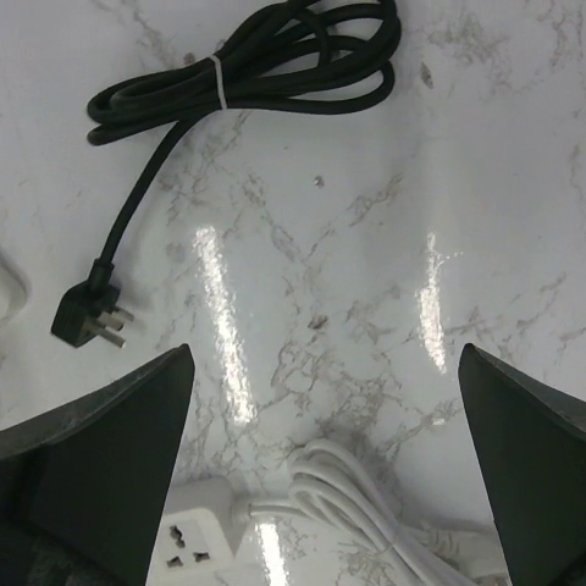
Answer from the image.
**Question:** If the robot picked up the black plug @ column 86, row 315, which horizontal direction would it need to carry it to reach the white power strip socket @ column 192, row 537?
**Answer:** Right.

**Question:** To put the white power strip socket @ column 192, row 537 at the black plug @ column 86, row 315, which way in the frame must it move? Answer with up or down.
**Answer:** Up.

